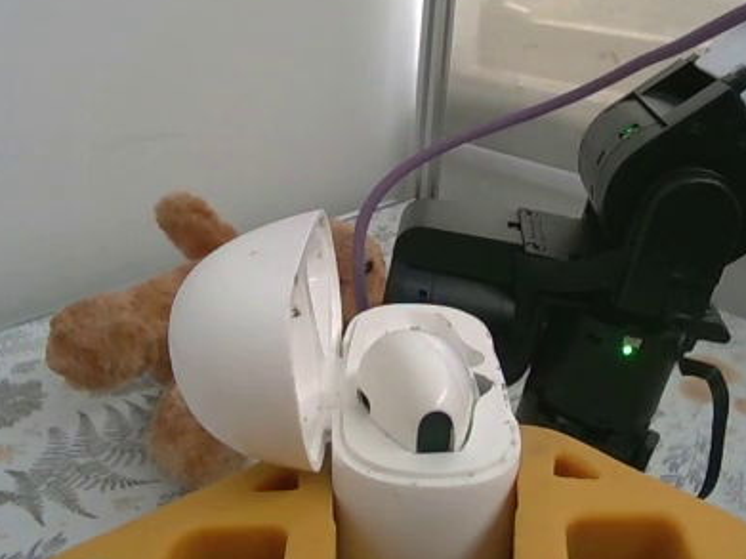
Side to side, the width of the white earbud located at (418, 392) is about 1.3 centimetres.
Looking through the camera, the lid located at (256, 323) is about 7.8 centimetres away.
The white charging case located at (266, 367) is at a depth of 7.6 centimetres.
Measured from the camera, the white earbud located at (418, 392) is 7.8 centimetres away.
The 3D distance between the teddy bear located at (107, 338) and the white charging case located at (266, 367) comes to 42.0 centimetres.
